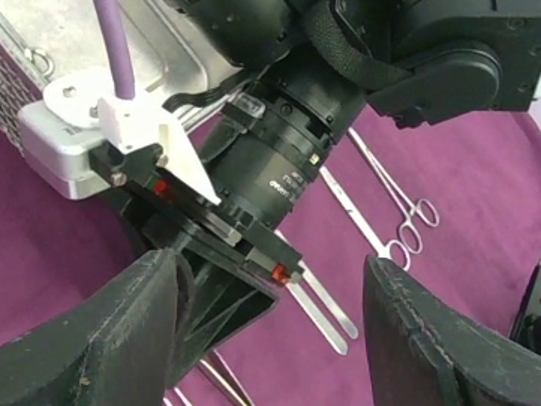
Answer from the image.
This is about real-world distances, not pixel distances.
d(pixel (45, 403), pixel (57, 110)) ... 193 millimeters
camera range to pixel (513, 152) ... 742 millimeters
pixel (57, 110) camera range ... 243 millimeters
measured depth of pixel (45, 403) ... 67 millimeters
